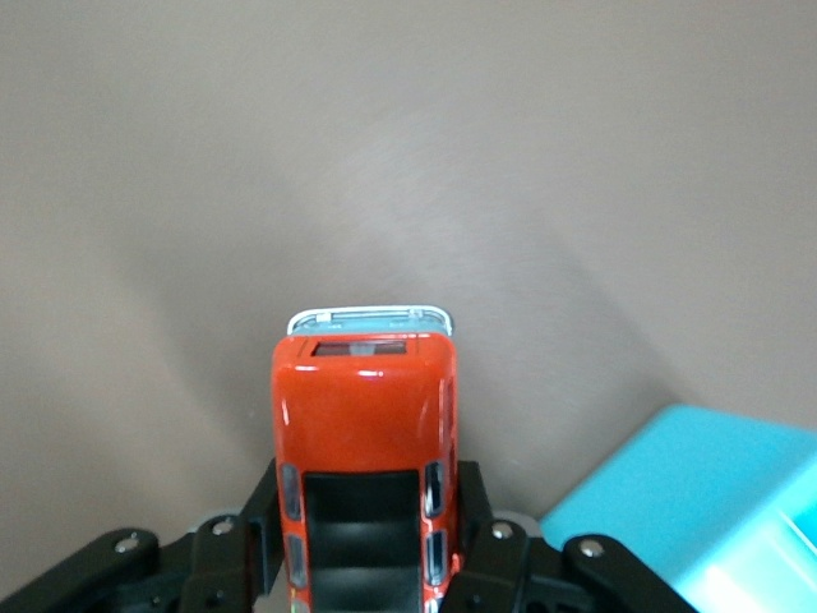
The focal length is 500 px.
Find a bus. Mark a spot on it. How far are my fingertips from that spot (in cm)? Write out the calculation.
Where the fingertips would meet: at (379, 488), depth ≈ 16.4 cm
Bus: at (364, 376), depth ≈ 11.1 cm
Ahead = object depth - fingertip depth = 11.1 - 16.4 = -5.3 cm
Right of the fingertips ≈ 0.0 cm
Down from the fingertips ≈ -4.5 cm
Distance = sqrt(ahead^2 + right^2 + down^2) = sqrt((-5.3)^2 + 0.0^2 + (-4.5)^2) = 7.0 cm
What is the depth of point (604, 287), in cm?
24.1
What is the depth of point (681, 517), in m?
0.162
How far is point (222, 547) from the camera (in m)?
0.109
